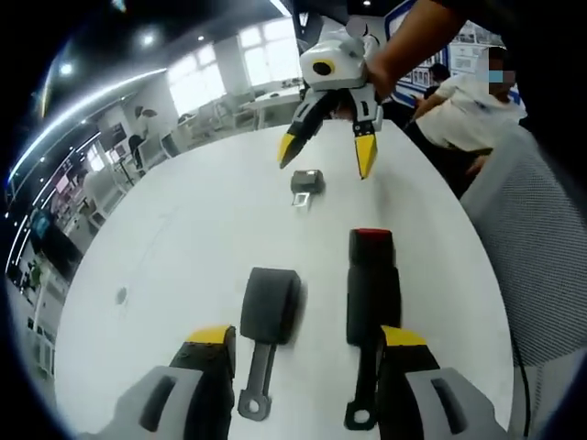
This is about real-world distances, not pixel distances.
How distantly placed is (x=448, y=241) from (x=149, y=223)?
23.75 inches

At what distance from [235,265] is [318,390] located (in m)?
0.183

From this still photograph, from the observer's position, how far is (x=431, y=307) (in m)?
0.161

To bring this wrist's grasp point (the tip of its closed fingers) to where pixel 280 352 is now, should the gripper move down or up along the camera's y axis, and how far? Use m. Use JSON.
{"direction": "down", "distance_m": 0.055}

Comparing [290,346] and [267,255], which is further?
[267,255]

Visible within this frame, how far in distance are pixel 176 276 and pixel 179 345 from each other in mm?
111

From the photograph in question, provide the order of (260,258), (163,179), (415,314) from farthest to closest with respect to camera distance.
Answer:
(163,179) > (260,258) > (415,314)

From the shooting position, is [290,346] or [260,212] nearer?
[290,346]

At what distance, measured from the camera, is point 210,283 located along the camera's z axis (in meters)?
0.231

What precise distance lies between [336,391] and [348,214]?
0.742 ft

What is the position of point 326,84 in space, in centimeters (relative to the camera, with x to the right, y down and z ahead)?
(3.2, -19.8, 19.9)

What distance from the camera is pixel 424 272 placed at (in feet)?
0.622

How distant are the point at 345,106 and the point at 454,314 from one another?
30.4cm

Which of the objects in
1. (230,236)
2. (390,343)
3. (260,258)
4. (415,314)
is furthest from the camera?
(230,236)

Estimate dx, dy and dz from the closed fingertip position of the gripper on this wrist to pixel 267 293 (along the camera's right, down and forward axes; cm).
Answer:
(-3.6, -0.2, 6.3)

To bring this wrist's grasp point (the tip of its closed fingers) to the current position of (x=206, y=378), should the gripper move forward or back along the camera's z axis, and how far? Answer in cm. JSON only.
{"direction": "back", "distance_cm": 6.2}

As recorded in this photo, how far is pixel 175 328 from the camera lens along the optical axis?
7.45 inches

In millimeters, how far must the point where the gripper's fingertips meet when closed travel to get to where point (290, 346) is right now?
72

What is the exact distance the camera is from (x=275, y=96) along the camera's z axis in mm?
1683

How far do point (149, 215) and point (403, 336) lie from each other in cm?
57.1

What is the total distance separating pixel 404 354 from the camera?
0.218 ft

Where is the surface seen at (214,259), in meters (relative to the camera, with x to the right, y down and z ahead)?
(-0.126, 0.036, 0.259)

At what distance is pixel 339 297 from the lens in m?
0.193

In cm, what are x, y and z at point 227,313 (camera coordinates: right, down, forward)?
(-8.6, 9.0, 19.9)

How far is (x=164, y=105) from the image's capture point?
10.446 ft

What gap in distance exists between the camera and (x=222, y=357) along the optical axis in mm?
70

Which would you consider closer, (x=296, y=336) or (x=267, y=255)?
(x=296, y=336)
